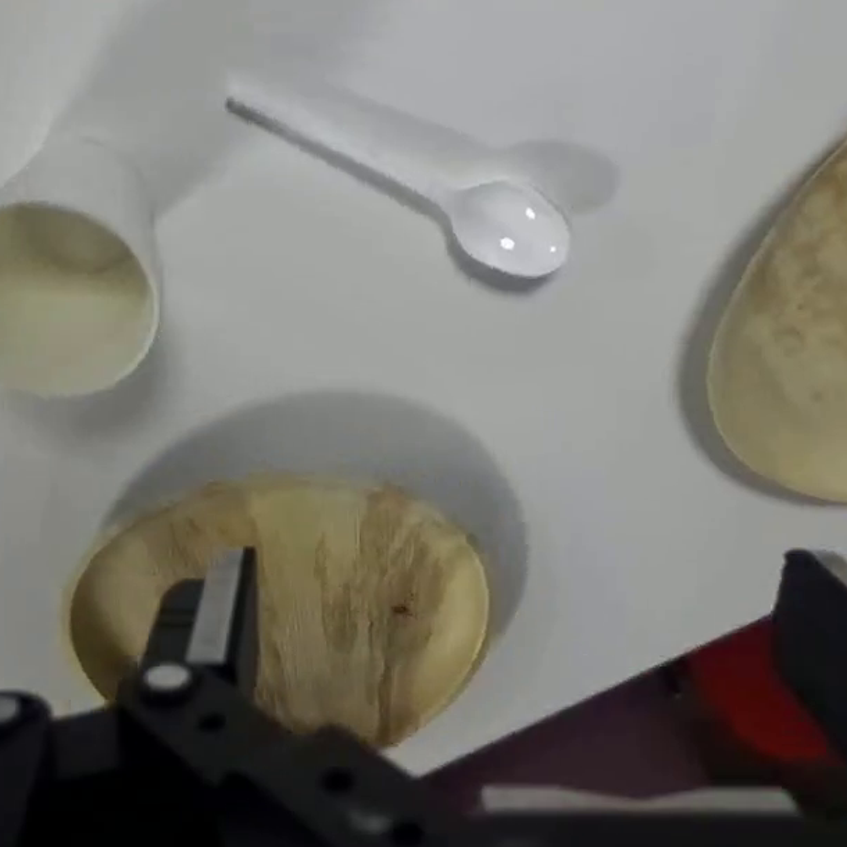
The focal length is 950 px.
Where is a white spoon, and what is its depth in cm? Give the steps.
Pixel: (507, 221)
Edges: (293, 86), (565, 259)
Span in pixels = √((565 − 293)² + (259 − 86)²) = 322 px
Real span ≈ 14.0 cm
Depth = focal length × real span ÷ span in pixels = 950 × 14.0 ÷ 322 = 41.3 cm
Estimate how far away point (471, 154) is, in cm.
41.8
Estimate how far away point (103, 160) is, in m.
0.386
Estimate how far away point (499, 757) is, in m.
0.724
